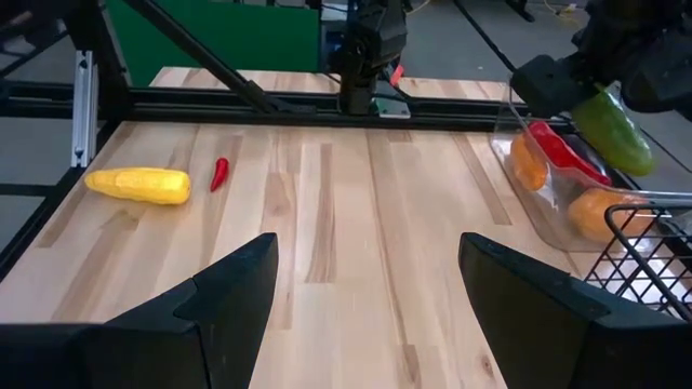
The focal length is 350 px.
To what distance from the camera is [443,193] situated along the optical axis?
46.5 centimetres

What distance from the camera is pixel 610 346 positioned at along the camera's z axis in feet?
0.185

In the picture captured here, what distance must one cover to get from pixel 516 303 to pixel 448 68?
294.9 centimetres

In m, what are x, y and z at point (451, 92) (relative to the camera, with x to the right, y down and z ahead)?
(0.205, -0.189, 0.666)

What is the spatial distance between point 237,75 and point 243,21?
0.981 meters

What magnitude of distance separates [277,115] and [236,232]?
220 millimetres

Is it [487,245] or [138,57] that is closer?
[487,245]

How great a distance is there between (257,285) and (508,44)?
3.742 meters

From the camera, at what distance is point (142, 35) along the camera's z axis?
1.162 m

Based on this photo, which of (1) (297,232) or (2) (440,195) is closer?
(1) (297,232)

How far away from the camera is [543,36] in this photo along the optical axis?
135.38 inches

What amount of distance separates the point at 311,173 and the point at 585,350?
0.425 meters

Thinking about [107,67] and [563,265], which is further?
[107,67]

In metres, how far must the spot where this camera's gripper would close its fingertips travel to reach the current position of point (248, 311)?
0.045

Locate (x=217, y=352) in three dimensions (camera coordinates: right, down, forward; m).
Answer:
(-0.023, 0.030, 0.065)

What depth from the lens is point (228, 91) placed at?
0.576 metres

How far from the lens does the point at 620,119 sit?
0.408 metres

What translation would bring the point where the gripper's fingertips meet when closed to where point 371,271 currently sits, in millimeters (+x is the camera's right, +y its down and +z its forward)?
(19, 65, 260)

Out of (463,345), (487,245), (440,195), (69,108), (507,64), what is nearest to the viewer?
(487,245)

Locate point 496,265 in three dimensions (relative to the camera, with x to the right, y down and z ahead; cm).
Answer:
(3.9, 1.9, 8.8)

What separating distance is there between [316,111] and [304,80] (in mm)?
151

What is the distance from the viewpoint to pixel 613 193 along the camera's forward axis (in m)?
0.394

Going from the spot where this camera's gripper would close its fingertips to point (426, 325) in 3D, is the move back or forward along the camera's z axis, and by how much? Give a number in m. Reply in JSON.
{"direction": "forward", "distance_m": 0.220}

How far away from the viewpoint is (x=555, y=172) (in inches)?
16.95

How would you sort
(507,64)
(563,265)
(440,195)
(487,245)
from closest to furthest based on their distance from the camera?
(487,245) → (563,265) → (440,195) → (507,64)

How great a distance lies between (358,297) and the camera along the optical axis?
0.346 m

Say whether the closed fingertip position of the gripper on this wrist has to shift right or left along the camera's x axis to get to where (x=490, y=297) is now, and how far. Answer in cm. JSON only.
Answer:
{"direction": "right", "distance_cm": 2.8}
